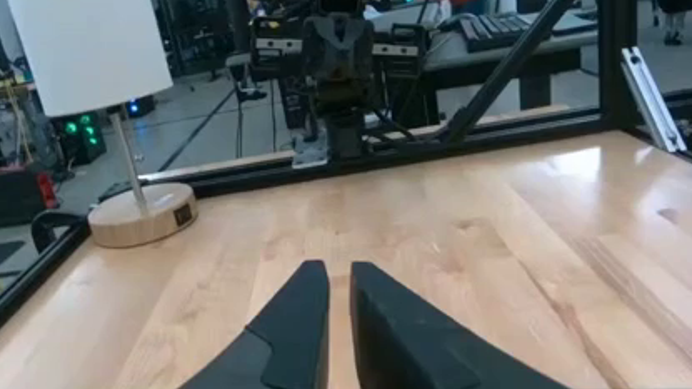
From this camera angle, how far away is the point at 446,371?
65mm

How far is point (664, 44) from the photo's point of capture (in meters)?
5.129

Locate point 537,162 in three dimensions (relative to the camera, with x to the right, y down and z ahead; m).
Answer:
(0.231, -0.039, 0.685)

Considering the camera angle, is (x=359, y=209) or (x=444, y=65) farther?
(x=444, y=65)

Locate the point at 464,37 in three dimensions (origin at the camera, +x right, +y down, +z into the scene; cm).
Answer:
(27.1, -36.5, 128.7)

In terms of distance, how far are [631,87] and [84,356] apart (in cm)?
69.5

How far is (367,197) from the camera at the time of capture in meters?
0.665

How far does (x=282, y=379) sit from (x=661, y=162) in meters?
0.671

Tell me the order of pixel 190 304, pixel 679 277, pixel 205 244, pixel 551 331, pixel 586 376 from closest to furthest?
pixel 586 376
pixel 551 331
pixel 679 277
pixel 190 304
pixel 205 244

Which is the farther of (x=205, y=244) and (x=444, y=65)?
(x=444, y=65)

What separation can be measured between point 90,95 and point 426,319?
0.593 meters

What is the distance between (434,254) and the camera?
1.664ft

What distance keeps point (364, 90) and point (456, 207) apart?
0.742 ft

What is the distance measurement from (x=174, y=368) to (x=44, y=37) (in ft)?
1.297

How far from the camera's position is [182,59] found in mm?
4667

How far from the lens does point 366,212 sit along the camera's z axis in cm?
62.7

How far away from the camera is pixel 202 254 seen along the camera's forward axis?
58.4cm

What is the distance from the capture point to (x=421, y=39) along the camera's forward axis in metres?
0.600

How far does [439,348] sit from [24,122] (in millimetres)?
4484

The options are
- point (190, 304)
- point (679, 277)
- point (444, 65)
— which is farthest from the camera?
point (444, 65)

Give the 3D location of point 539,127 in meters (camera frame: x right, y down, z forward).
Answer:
(0.263, -0.092, 0.771)

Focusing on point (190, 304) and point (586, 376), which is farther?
point (190, 304)

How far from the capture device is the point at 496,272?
1.520 feet
